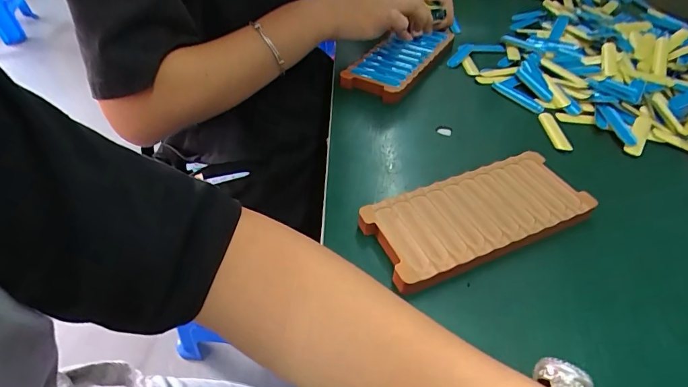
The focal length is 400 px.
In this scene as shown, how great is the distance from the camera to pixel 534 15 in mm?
637

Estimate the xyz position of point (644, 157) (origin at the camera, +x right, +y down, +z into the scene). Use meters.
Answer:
(0.288, -0.035, 0.381)

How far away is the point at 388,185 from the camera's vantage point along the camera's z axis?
13.85 inches

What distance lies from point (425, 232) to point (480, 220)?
1.78 inches

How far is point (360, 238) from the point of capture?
311 mm

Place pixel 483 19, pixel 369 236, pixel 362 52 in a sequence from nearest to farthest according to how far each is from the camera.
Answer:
pixel 369 236 < pixel 362 52 < pixel 483 19

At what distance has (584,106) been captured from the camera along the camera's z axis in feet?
1.44

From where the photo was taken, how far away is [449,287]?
10.94 inches

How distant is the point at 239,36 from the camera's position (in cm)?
40.5

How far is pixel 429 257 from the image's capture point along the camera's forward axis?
0.909 ft

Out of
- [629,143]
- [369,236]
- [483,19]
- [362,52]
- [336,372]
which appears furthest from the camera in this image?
[483,19]

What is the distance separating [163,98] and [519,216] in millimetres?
349

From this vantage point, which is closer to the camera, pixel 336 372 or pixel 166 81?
pixel 336 372

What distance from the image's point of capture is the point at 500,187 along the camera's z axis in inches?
13.12

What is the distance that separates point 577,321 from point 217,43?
0.40 metres

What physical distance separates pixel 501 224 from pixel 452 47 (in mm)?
308

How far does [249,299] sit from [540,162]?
0.908 feet

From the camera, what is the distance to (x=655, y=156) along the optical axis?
383 mm

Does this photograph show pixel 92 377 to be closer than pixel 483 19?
Yes

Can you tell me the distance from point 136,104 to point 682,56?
0.65 metres

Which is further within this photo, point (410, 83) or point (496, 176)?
point (410, 83)

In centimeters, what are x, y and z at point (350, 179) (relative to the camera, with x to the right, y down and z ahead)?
(0.6, -1.2, 35.7)

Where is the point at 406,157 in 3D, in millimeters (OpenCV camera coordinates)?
(59, -34, 378)
